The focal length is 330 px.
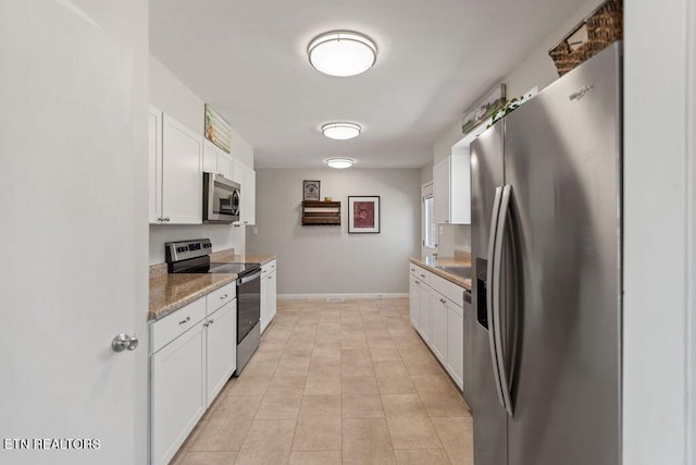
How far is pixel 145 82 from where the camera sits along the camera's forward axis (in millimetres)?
1552

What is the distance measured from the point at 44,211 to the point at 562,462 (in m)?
1.51

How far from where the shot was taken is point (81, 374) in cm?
95

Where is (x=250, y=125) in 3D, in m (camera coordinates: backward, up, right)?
(-3.78, 1.23, -1.12)

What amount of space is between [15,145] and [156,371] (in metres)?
1.18

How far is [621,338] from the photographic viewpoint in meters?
0.68

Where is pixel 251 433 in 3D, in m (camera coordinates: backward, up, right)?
(-2.08, -1.28, -0.61)

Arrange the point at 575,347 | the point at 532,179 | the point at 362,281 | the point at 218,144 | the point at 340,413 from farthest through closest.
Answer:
the point at 362,281 > the point at 218,144 > the point at 340,413 > the point at 532,179 > the point at 575,347

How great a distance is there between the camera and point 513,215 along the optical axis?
1066mm

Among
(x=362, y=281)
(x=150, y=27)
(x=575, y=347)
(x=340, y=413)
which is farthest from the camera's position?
(x=362, y=281)

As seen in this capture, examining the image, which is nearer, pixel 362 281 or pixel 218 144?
pixel 218 144

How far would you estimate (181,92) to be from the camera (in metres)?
2.68

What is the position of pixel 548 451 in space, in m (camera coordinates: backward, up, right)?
(-0.92, -0.62, 0.56)

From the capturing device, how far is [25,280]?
2.66 feet

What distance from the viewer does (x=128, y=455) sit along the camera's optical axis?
1.16m

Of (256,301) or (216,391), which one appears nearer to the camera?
(216,391)

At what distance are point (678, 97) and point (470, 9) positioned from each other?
1551 millimetres

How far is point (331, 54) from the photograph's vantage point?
2.06 meters

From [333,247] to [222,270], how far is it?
3.36 meters

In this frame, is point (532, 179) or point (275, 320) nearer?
point (532, 179)

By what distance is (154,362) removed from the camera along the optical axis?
5.11 ft

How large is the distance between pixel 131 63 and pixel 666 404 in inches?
69.2

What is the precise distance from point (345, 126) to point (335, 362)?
8.17 ft
